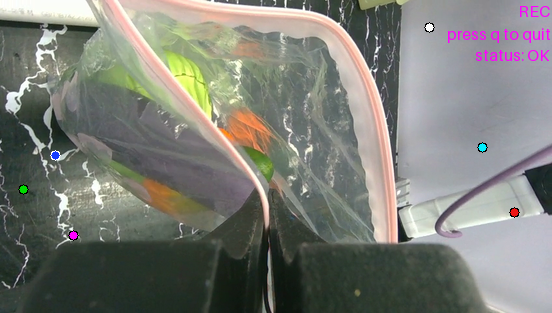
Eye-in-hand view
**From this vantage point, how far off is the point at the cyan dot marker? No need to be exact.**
651 mm

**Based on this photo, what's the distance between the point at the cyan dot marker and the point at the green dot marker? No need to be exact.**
833 mm

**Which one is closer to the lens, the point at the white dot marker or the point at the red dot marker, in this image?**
the point at the red dot marker

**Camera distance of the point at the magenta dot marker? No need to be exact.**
310 mm

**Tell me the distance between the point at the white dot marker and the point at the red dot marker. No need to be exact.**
513 mm

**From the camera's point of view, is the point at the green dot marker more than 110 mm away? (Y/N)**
Y

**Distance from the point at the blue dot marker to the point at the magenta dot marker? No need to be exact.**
91 mm

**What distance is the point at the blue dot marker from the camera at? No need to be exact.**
292 mm

